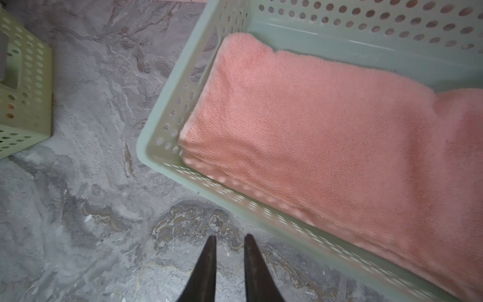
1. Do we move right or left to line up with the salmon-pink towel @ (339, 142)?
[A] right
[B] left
A
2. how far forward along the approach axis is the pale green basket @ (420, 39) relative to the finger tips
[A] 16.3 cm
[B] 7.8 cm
A
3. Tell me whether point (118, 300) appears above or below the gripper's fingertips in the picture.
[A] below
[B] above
A
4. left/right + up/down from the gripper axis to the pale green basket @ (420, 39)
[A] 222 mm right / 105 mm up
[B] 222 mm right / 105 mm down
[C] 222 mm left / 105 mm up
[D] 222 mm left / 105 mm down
A
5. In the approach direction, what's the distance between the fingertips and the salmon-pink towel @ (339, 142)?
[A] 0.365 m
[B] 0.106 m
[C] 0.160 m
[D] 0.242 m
B
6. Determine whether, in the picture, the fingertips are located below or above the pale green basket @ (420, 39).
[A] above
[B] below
B
